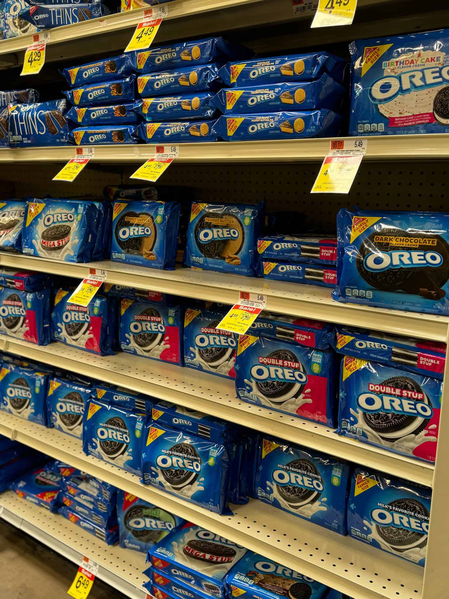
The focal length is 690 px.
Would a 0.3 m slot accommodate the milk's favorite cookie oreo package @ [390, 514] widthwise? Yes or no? Yes.
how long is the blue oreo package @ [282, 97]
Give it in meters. 0.25
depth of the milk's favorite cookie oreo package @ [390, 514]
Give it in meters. 1.28
